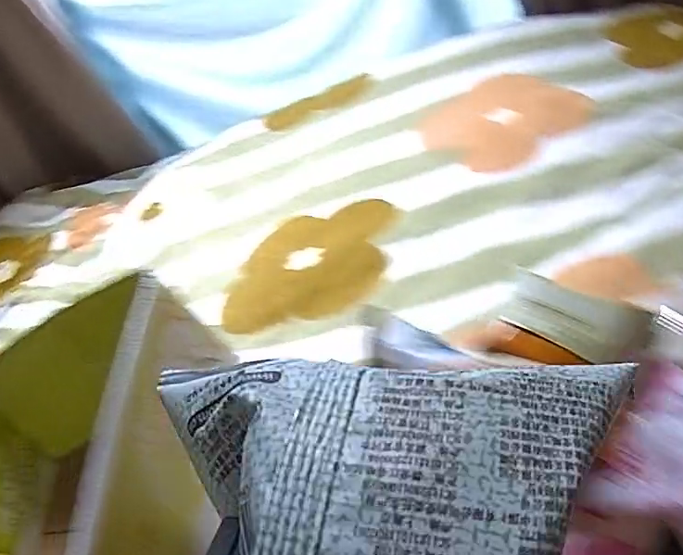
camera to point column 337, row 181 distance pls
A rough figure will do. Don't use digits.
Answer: Nine hundred seventeen millimetres.
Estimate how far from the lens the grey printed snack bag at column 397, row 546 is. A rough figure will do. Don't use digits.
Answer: Seventy-eight millimetres.
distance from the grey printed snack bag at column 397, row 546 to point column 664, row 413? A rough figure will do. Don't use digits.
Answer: Two hundred nineteen millimetres.
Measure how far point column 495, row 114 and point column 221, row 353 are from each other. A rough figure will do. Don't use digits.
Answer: Six hundred fifty-two millimetres.
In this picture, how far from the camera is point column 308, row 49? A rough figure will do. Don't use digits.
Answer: One thousand three hundred eighty-four millimetres.
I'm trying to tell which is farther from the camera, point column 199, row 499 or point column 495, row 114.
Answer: Point column 495, row 114.
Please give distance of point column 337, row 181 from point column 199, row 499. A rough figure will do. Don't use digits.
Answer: Six hundred seventy-five millimetres.
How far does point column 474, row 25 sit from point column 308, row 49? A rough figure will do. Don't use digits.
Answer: Four hundred eighteen millimetres.
